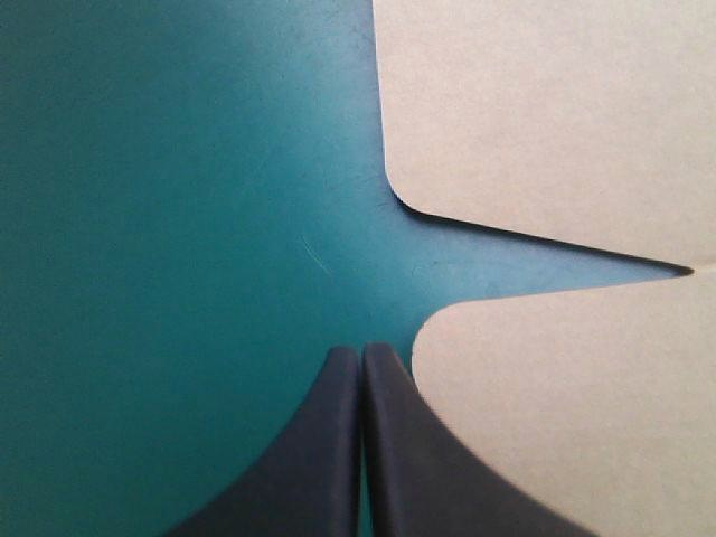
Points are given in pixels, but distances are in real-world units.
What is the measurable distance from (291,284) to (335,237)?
0.076 feet

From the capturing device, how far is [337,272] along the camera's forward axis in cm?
19.7

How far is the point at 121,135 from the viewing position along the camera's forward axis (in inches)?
8.68

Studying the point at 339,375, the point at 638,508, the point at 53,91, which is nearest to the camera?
the point at 339,375

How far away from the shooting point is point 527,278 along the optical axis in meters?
0.18

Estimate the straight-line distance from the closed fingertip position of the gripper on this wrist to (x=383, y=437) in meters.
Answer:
0.04

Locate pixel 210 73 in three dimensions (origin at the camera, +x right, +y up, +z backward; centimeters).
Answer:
(-5.6, 6.6, -21.9)

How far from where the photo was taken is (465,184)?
0.627ft

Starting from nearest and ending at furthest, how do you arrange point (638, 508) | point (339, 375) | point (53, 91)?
point (339, 375) → point (638, 508) → point (53, 91)

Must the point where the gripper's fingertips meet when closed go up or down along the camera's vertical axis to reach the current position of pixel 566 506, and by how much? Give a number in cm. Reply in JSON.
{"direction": "down", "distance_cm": 4.9}

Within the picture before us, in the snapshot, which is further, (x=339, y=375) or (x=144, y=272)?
(x=144, y=272)

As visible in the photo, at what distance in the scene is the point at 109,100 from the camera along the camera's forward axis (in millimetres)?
224

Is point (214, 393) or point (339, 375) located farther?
point (214, 393)

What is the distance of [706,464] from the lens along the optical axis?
0.17 meters

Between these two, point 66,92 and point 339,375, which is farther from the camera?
point 66,92

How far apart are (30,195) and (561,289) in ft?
0.67

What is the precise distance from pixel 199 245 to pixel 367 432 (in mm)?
128

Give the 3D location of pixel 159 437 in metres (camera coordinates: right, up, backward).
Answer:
(-0.069, -0.070, -0.199)

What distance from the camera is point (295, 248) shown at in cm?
20.1

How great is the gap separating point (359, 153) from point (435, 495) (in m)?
0.15

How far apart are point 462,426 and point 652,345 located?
0.210 ft

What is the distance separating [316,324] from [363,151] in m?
0.07

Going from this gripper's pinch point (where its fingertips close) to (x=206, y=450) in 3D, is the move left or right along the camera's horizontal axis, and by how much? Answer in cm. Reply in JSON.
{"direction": "left", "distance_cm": 5.3}

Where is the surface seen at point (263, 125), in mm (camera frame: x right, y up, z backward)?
(-34, 44, -211)

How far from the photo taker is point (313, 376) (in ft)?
0.63

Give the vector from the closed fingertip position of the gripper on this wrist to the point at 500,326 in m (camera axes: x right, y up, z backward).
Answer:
(0.047, 0.003, -0.062)

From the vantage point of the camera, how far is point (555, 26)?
7.67 inches
